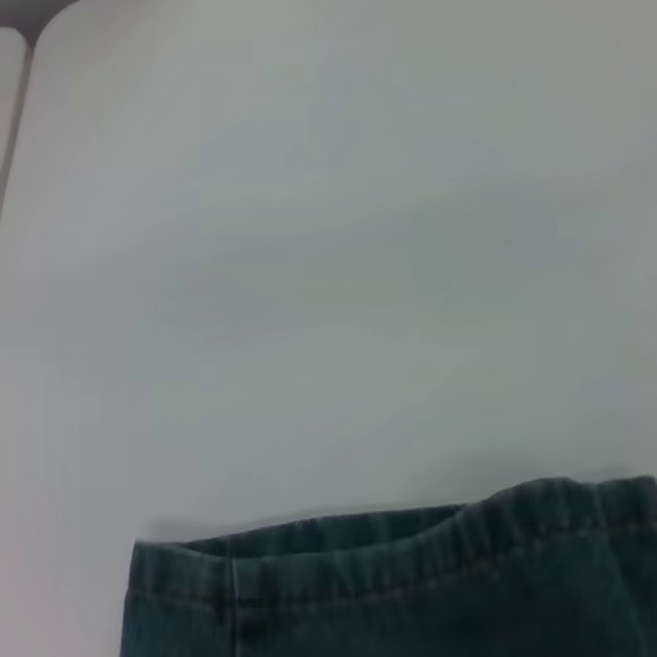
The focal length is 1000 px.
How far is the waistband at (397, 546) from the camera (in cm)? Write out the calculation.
True span ≈ 2.7 cm
Endpoints: (392, 511), (404, 587)
Apparent span = sqrt((404 - 392)^2 + (587 - 511)^2) = 77 px
Distance = focal length * true span / apparent span = 1000 * 2.7 / 77 = 35.1 cm
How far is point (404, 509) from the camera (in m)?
0.355
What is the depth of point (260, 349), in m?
0.417
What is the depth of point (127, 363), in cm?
44.2
